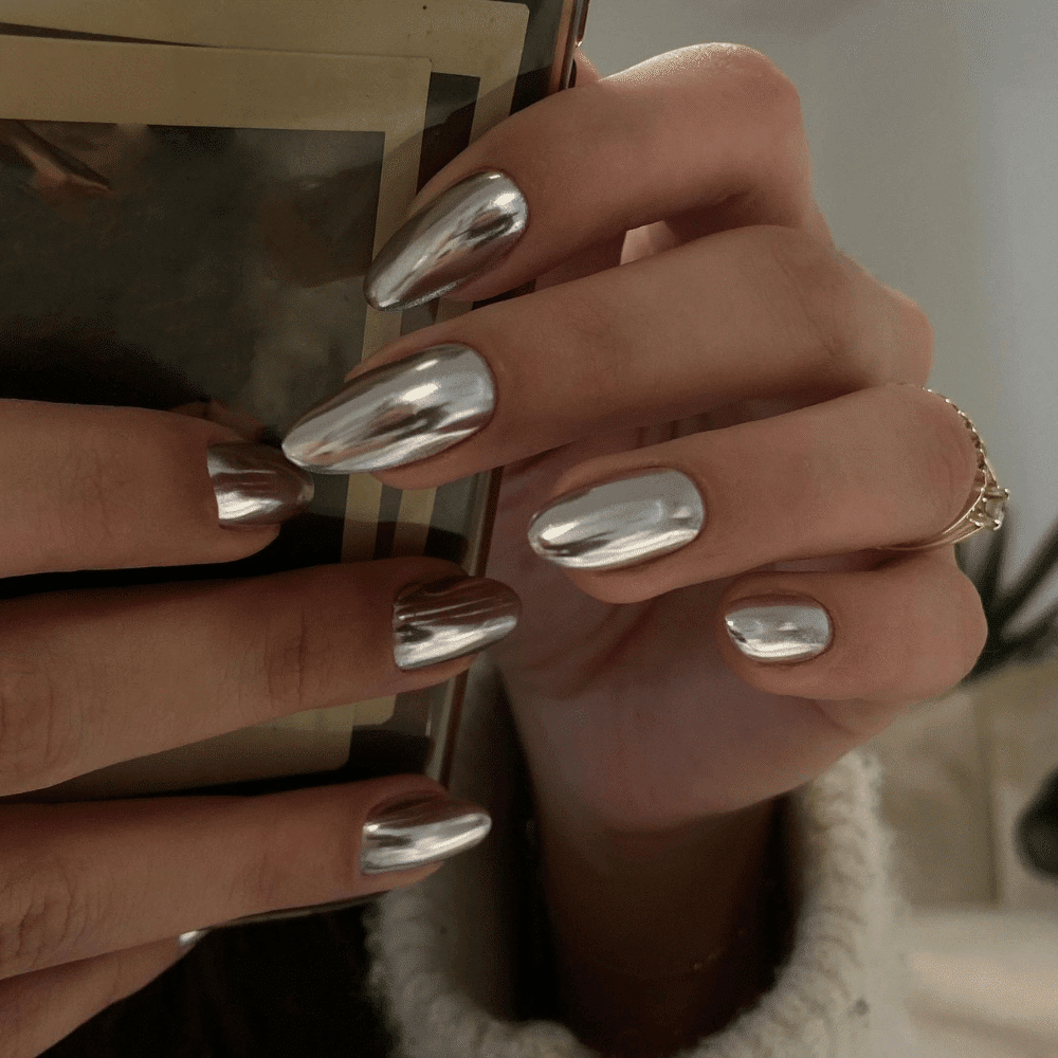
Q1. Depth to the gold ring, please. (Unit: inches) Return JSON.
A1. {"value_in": 5.2}

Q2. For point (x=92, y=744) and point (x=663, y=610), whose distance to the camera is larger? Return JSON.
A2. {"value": "point (x=663, y=610)"}

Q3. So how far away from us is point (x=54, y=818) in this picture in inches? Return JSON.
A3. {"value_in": 5.4}

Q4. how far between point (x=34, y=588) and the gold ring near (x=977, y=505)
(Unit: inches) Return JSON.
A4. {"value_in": 3.7}

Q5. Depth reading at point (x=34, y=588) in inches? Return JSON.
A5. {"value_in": 5.0}

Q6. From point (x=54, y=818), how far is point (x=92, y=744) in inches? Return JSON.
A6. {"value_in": 0.7}

